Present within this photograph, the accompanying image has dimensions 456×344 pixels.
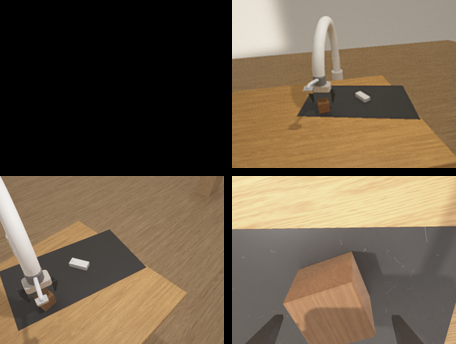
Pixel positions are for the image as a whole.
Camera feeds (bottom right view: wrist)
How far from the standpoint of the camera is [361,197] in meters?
0.17

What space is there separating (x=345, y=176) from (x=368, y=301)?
115 millimetres

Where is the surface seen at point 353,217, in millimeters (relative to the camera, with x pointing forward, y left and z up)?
(181, -9, 38)

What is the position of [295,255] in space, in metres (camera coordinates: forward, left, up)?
(0.198, 0.048, 0.004)

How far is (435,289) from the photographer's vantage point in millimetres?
213

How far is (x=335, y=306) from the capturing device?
15.3 centimetres

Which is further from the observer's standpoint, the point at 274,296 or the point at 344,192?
the point at 274,296

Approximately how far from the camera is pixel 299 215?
0.18 metres

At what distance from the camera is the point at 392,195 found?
172 mm

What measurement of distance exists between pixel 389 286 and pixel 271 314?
5.44 inches

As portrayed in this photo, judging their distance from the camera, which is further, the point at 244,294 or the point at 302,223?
the point at 244,294

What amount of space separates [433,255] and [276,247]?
0.15 meters

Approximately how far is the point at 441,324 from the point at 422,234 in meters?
0.12

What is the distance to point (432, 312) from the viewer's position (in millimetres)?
227

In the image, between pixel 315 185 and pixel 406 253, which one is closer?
pixel 315 185

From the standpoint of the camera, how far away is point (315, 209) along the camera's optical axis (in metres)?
0.18

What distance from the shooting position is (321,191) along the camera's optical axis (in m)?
0.17
